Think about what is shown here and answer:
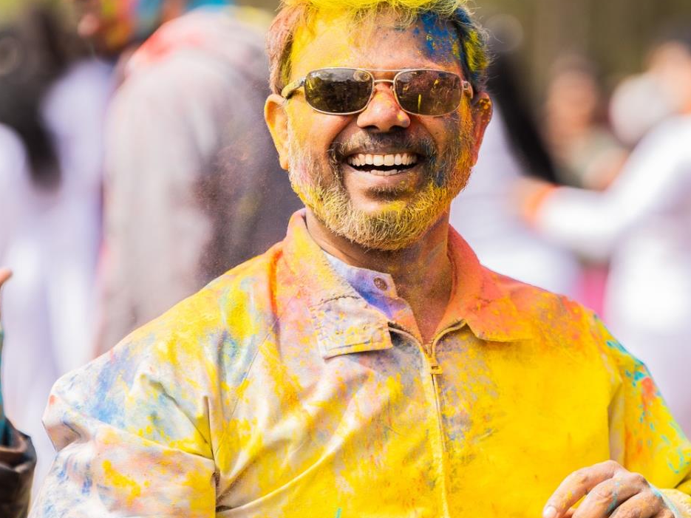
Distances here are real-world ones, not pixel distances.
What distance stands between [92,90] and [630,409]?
10.5m

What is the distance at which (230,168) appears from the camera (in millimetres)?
6047

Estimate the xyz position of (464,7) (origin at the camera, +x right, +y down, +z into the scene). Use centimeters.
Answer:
(16, -34, 466)

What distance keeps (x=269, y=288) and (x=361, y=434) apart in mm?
329

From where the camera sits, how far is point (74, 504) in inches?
163

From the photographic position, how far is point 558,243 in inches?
584

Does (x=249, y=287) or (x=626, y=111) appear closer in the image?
(x=249, y=287)

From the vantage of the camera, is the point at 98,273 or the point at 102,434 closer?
the point at 102,434

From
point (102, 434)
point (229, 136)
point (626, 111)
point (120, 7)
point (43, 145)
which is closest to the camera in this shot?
point (102, 434)

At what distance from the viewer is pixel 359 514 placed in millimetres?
4250

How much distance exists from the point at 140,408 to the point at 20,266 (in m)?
11.0

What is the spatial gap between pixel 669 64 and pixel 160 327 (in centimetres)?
899

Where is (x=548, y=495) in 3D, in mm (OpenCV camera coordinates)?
(258, 301, 4433)

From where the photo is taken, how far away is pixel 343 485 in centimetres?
426

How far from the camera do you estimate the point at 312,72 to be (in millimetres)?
4463

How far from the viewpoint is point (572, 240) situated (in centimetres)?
1288

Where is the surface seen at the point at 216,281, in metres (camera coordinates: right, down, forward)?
(-0.17, 0.03, 4.68)

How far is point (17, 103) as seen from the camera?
14671 millimetres

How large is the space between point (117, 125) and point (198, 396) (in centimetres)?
248

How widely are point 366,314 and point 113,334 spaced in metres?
2.10

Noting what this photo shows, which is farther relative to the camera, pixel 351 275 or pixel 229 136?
pixel 229 136

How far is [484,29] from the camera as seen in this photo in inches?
189

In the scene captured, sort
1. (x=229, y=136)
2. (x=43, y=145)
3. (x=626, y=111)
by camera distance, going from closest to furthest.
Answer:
(x=229, y=136) → (x=43, y=145) → (x=626, y=111)
